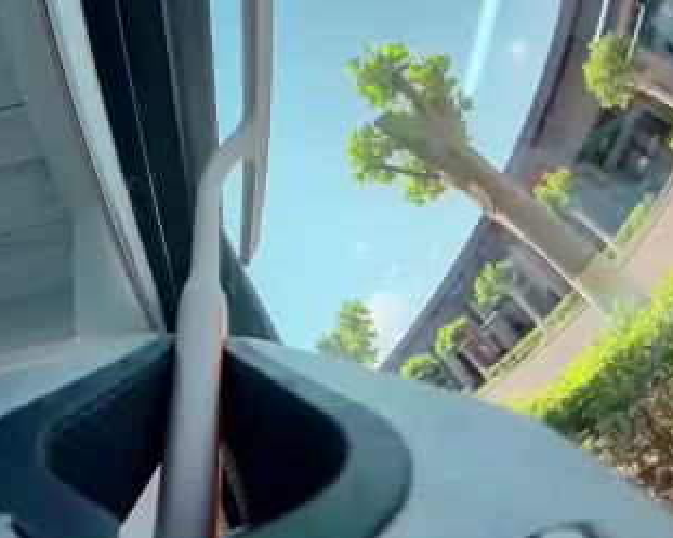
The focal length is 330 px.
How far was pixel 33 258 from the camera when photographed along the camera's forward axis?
1329mm

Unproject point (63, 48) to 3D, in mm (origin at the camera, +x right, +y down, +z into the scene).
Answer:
(-290, -240, 220)

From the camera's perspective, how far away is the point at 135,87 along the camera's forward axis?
1.013 feet

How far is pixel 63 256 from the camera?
1.445 meters

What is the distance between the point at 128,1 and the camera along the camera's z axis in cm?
23.5

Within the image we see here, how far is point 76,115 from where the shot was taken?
28.0 centimetres

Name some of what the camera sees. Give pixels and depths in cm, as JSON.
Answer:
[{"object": "squeegee", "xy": [195, 331], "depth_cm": 10.1}]

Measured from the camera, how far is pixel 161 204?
0.466m

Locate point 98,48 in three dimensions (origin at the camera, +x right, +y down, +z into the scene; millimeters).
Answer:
(-271, -261, 260)

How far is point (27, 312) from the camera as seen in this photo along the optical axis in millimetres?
1554

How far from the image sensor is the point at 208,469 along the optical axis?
3.35 inches
